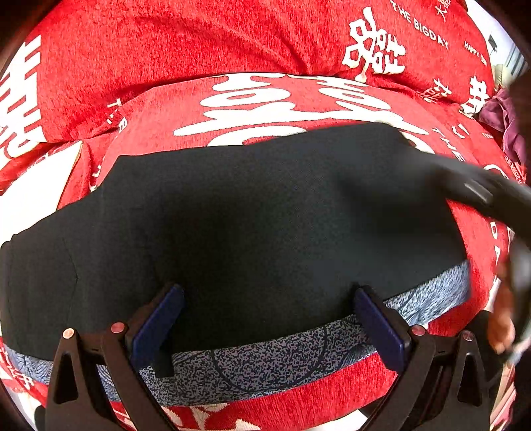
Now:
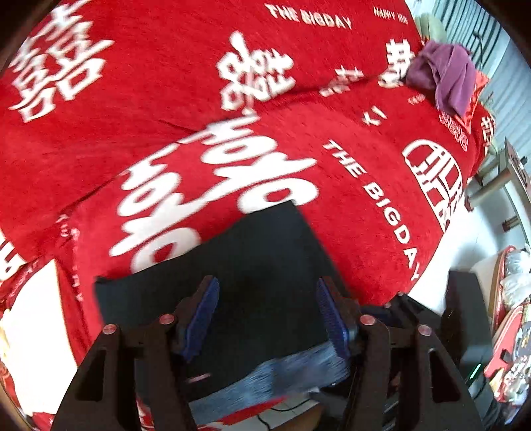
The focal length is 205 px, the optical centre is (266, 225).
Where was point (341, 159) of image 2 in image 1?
[446, 143]
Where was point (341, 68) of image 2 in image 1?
[437, 80]
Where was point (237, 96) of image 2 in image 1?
[359, 58]
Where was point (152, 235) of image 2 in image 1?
[248, 123]
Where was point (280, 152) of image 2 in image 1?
[395, 114]
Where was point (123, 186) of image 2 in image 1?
[214, 87]
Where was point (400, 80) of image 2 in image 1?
[474, 115]
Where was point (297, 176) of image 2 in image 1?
[416, 136]
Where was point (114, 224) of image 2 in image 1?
[192, 110]
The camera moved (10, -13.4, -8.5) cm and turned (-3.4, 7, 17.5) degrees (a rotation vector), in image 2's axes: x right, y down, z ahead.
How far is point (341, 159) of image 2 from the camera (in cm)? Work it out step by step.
Same point in image 1: (446, 143)
Lens distortion: too large to triangulate
Depth by eye ~ 35.7 cm
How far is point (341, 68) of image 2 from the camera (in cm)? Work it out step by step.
Same point in image 1: (437, 80)
Lens distortion: too large to triangulate
Depth by eye ~ 42.5 cm
